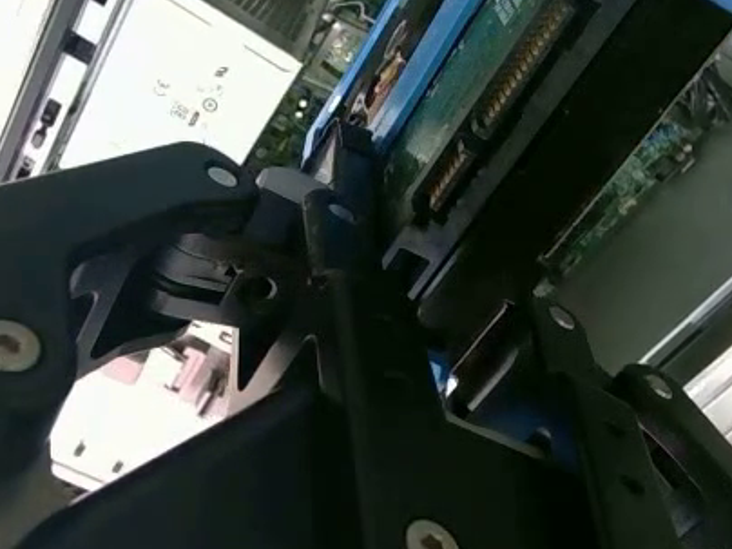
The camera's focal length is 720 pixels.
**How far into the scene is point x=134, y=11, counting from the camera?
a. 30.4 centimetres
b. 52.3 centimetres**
a

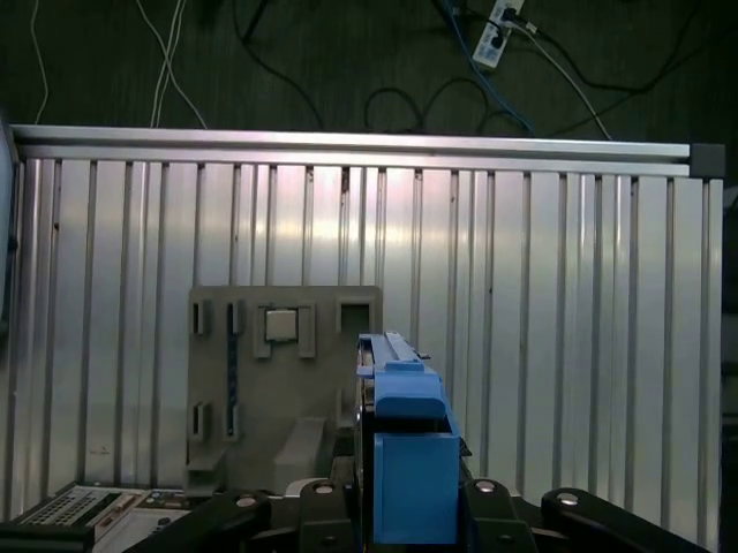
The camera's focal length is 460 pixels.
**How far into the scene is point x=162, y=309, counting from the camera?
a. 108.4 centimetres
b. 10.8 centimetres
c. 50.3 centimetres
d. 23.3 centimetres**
c

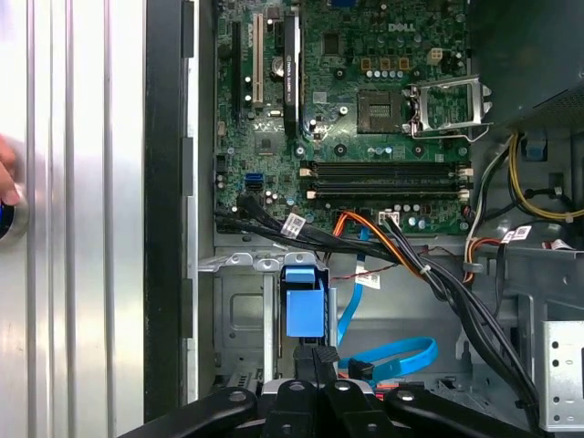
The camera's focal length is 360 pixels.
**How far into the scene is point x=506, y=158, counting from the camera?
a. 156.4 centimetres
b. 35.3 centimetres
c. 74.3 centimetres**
b

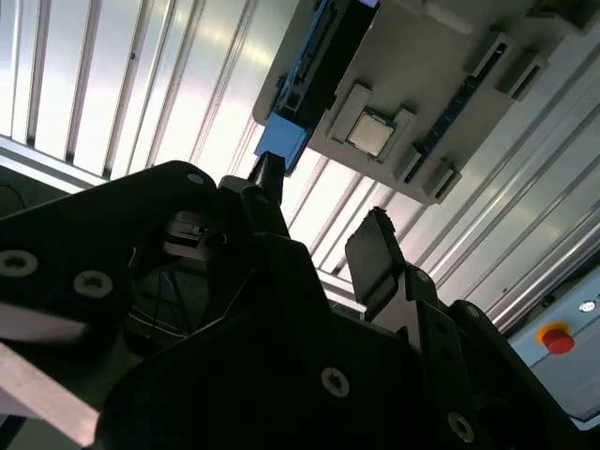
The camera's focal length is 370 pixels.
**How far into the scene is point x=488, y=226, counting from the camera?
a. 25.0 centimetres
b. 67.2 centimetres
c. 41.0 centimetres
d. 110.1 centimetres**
c

